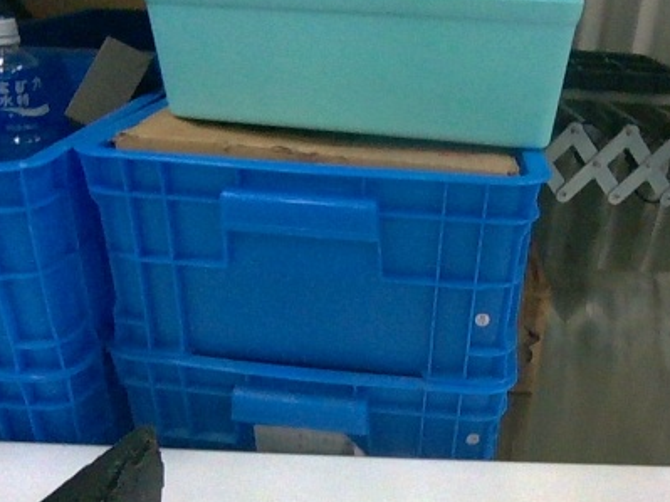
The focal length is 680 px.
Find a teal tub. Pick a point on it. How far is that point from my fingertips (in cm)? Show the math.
Where the fingertips would meet: pixel (438, 453), depth ≈ 10.1 cm
Teal tub: pixel (319, 51), depth ≈ 48.0 cm
Forward = object depth - fingertip depth = 48.0 - 10.1 = 37.9 cm
Right of the fingertips ≈ -5.1 cm
Down from the fingertips ≈ -20.1 cm
Distance = √(forward² + right² + down²) = √(37.9² + (-5.1)² + (-20.1)²) = 43.2 cm
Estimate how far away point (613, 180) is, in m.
1.347
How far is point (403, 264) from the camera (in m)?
0.463
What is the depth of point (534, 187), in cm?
43.0
